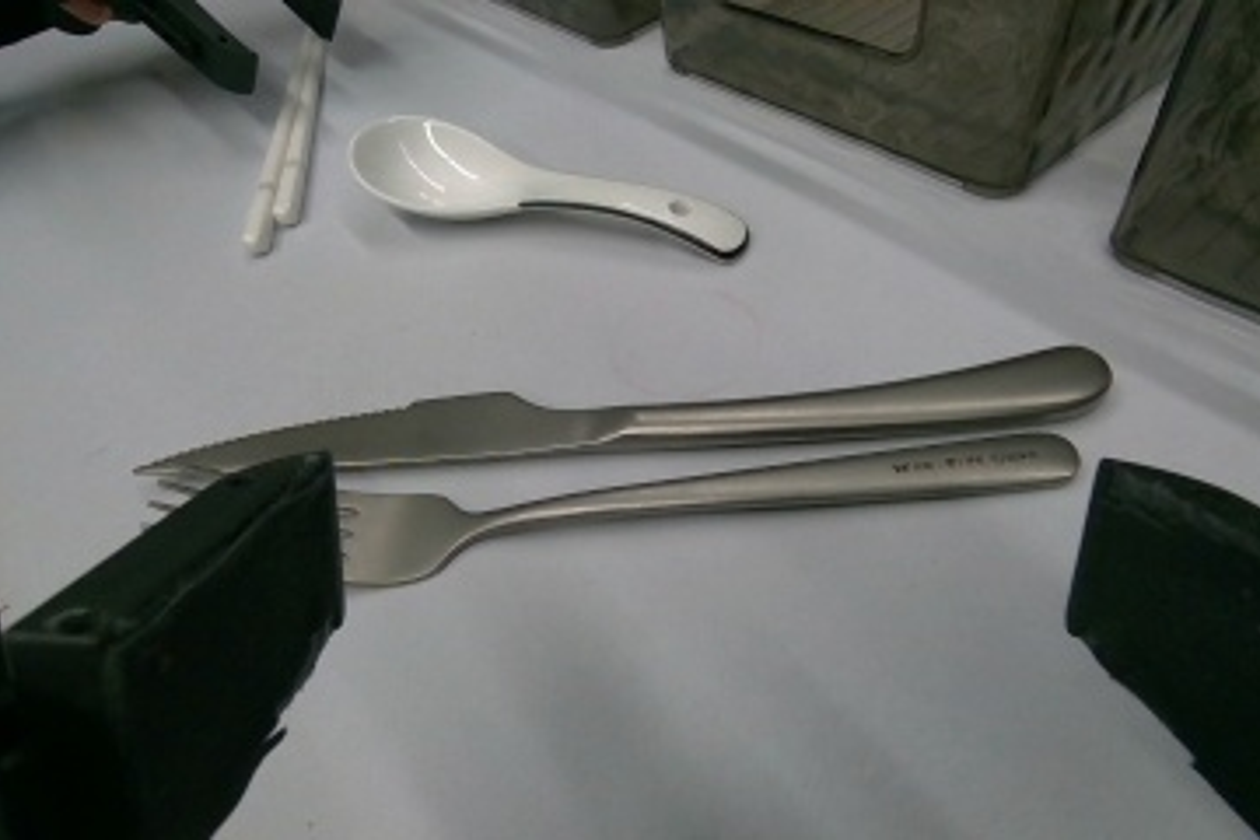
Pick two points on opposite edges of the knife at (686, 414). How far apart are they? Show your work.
Actual span ≈ 22.7 cm
Opposite edges: (172, 456), (1110, 381)
Span in pixels = √((1110 - 172)² + (456 - 381)²) = 941 px
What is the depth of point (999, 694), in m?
0.13
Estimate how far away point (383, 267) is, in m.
0.24
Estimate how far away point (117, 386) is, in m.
0.22
